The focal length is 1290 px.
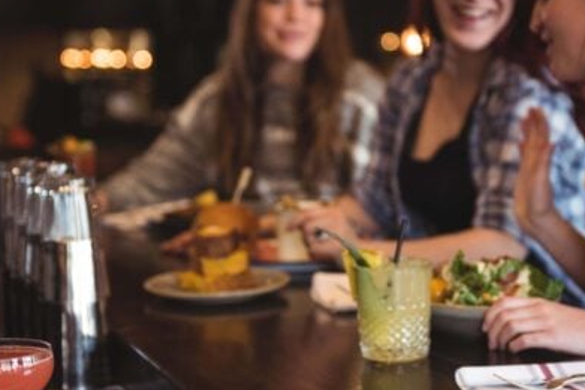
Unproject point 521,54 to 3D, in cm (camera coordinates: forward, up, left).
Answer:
(313, 34, -56)

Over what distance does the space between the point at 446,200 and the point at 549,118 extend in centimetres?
41

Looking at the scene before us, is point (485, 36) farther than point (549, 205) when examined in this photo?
Yes

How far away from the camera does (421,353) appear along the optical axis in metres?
2.08

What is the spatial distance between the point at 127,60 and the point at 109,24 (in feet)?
1.90

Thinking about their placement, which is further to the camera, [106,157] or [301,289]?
[106,157]

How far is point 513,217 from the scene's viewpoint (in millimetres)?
2948

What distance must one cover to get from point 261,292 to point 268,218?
0.70m

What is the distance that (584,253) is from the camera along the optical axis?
2.63m

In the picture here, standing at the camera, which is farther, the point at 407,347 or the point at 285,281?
the point at 285,281

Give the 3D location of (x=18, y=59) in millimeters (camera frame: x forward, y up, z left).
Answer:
(14753, 1560, 3137)

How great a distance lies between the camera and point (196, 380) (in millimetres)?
2015

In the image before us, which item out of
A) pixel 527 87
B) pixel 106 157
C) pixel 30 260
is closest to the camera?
pixel 30 260

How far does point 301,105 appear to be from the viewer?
4.41 meters

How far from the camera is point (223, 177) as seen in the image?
4435mm

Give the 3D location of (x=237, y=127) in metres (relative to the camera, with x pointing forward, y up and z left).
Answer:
(4.39, 0.23, 0.19)

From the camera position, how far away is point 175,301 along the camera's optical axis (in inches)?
105

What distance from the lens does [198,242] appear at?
2.67 m

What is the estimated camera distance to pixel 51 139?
11.8 metres

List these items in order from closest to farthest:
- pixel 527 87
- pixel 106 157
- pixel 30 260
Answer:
pixel 30 260 < pixel 527 87 < pixel 106 157

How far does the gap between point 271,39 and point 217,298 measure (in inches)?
77.8

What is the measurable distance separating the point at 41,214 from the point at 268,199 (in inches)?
70.8

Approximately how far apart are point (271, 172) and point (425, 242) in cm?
150
